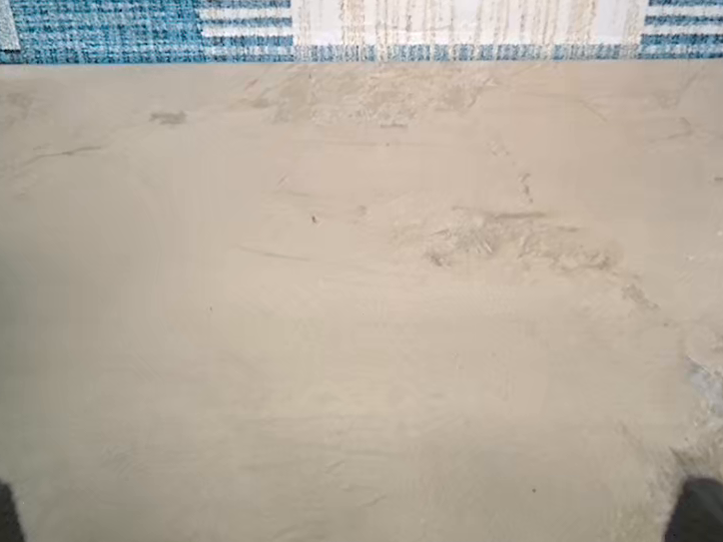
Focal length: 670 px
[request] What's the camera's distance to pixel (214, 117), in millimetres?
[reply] 402 mm, roughly.
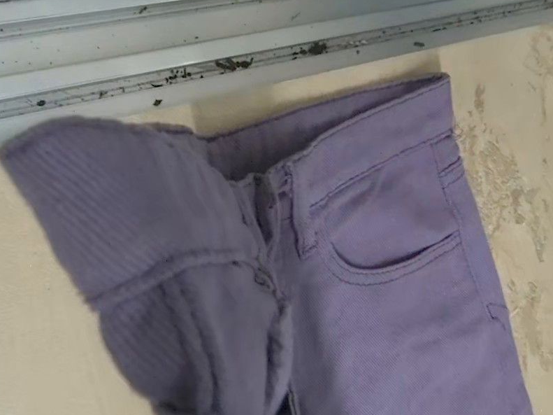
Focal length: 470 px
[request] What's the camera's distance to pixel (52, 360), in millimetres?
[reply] 214 mm, roughly.
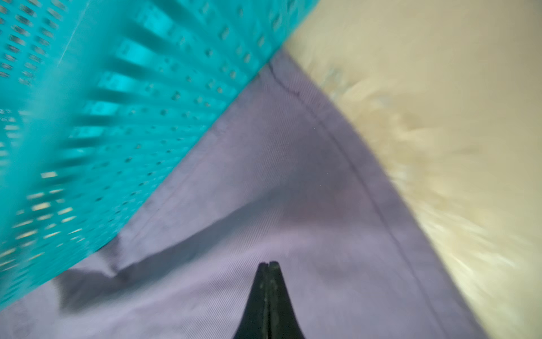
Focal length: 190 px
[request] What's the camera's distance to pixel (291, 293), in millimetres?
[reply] 135 mm, roughly.
